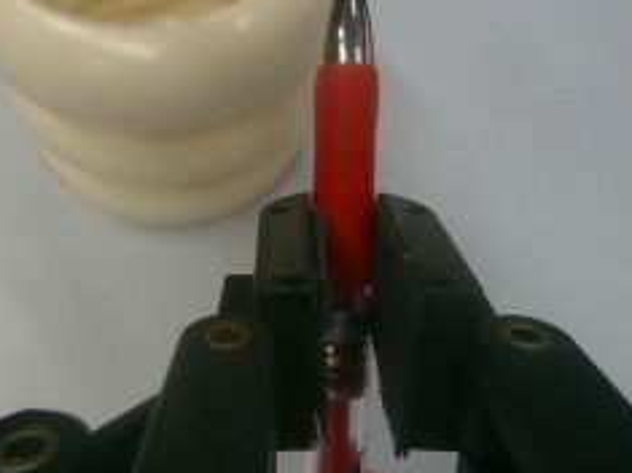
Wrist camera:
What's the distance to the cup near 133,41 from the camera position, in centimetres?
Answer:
13.0 centimetres
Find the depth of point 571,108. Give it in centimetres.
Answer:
25.6 centimetres
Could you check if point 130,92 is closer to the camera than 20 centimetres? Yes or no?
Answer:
Yes
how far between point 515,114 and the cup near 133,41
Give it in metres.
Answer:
0.175 metres
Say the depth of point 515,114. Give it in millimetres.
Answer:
251 millimetres
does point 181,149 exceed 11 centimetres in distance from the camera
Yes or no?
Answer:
Yes
